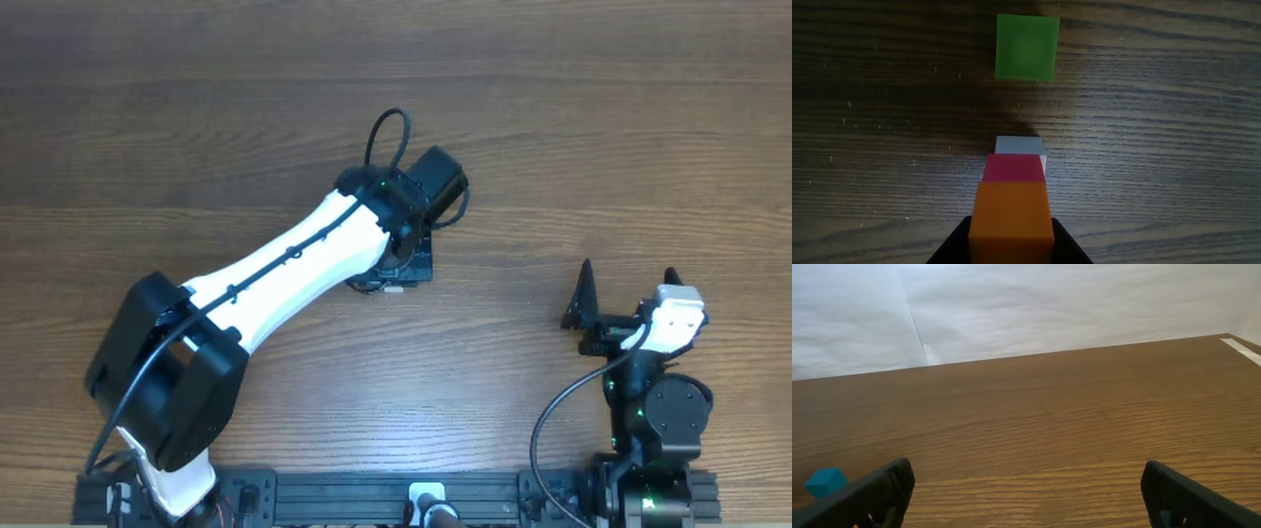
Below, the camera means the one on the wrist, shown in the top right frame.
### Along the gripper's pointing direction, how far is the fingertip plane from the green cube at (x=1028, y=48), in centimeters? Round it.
Approximately 4 cm.

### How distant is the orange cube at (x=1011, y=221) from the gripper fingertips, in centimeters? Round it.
Approximately 2 cm.

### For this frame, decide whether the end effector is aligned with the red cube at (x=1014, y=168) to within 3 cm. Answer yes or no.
Yes.

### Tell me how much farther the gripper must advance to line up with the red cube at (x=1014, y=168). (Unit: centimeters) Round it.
Approximately 2 cm.

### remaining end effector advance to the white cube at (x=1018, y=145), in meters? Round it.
Approximately 0.05 m.

